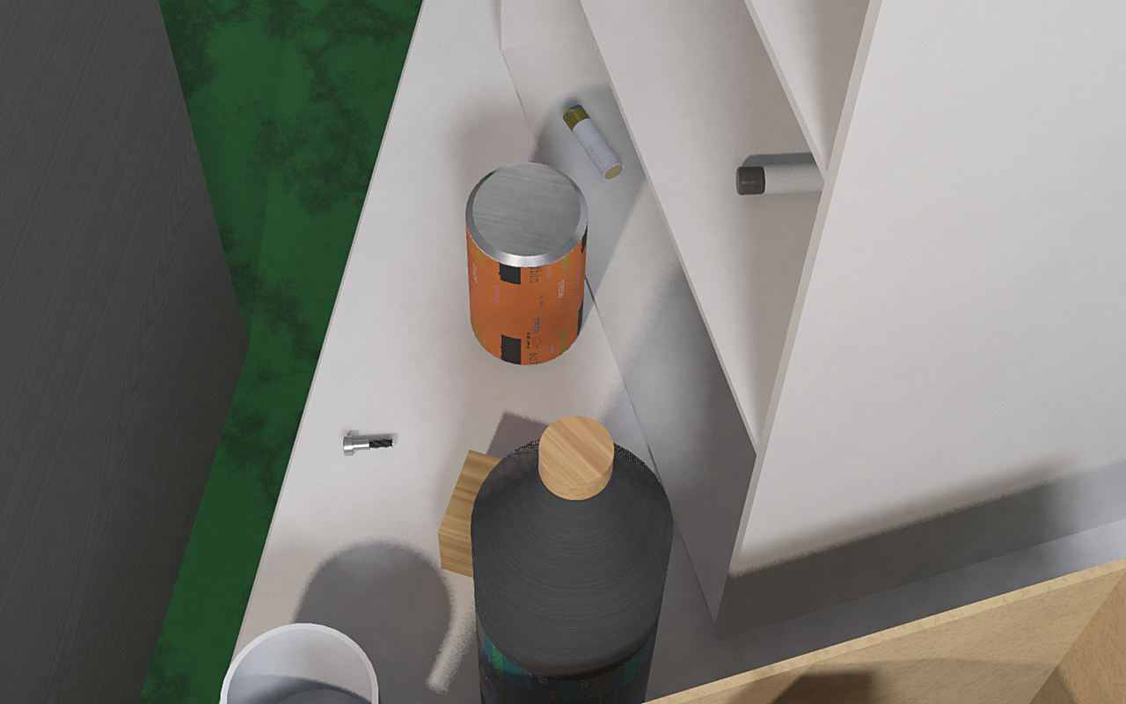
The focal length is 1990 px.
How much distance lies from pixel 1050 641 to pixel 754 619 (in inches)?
7.15

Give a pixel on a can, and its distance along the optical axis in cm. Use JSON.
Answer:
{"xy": [526, 262], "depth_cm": 105.1}

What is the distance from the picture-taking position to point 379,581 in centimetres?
109.4

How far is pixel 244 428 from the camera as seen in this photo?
2136 mm

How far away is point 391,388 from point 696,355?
0.178 meters

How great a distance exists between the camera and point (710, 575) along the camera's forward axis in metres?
1.091

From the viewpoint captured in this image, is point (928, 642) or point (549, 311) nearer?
point (928, 642)

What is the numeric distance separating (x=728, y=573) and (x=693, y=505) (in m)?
0.108

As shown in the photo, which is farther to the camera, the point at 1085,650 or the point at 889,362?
the point at 1085,650

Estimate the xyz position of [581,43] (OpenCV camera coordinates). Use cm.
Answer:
(1.2, -19.5, 125.7)

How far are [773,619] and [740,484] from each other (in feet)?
0.269

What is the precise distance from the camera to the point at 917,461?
36.77 inches

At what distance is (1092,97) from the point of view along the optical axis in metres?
0.676

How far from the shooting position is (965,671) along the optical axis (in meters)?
0.939

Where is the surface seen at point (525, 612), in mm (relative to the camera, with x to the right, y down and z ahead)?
(-16, 110, 842)

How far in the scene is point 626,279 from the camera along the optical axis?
3.864 ft

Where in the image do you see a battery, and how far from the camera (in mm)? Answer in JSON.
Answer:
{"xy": [593, 142], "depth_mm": 1206}

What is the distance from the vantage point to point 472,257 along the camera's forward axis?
1077 mm

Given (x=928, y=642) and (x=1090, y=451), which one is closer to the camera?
(x=928, y=642)
